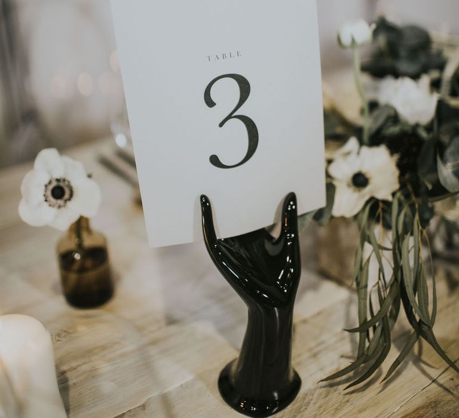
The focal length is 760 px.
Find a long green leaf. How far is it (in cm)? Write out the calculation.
Position in the image: (363, 303)
Edge pixels: (360, 356), (369, 257)
Apparent span = √((369 - 360)² + (356 - 257)²) = 99 px
Real span ≈ 7.7 cm
Depth = focal length · real span / apparent span = 760 · 7.7 / 99 = 59.1 cm
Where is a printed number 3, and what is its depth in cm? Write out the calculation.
Position in the image: (232, 116)
Edge pixels: (230, 74), (241, 165)
Apparent span = √((241 - 230)² + (165 - 74)²) = 92 px
Real span ≈ 6.4 cm
Depth = focal length · real span / apparent span = 760 · 6.4 / 92 = 52.9 cm
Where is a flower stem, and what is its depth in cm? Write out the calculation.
Position in the image: (362, 95)
Edge pixels: (355, 45), (369, 144)
Apparent span = √((369 - 355)² + (144 - 45)²) = 100 px
Real span ≈ 8.8 cm
Depth = focal length · real span / apparent span = 760 · 8.8 / 100 = 66.9 cm
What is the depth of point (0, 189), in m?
0.878
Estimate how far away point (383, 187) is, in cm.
62.2
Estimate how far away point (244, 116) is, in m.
0.527
